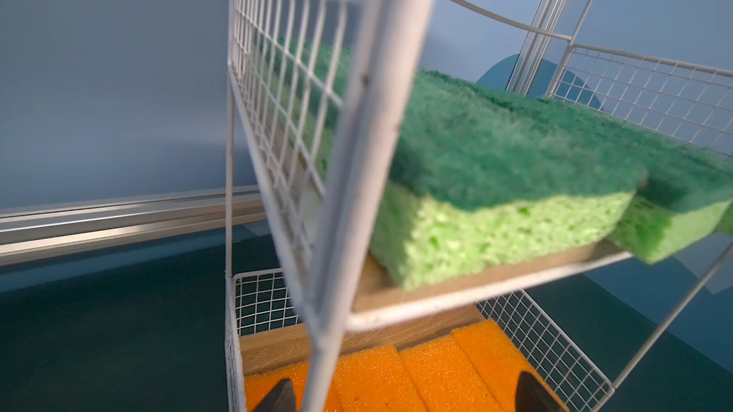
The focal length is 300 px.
Measured along the approach axis, the fingertips are short of the orange sponges near <422, 383> by 5 in.
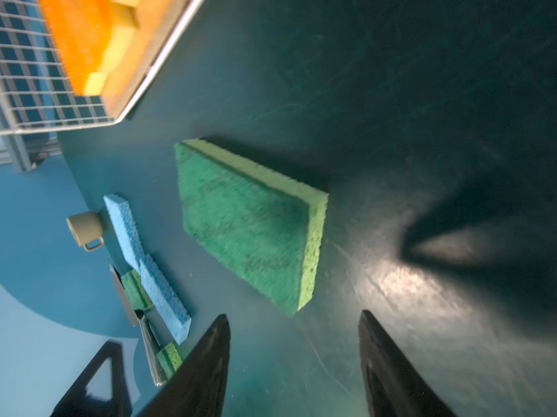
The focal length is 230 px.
Measured along the approach axis, the fingertips are short of the green sponge near <250, 223> by 2 in.
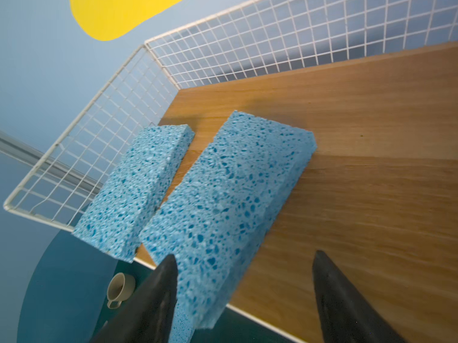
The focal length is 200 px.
Measured along the approach axis, the fingertips are short of the angled blue sponge near <232, 193> by 2 in.
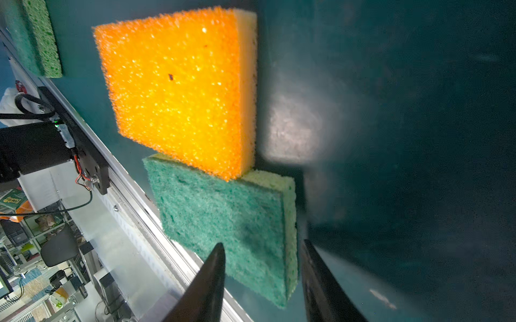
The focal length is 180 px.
Measured along the approach axis, the fingertips are short of the orange sponge near <178, 89> by 1 in.
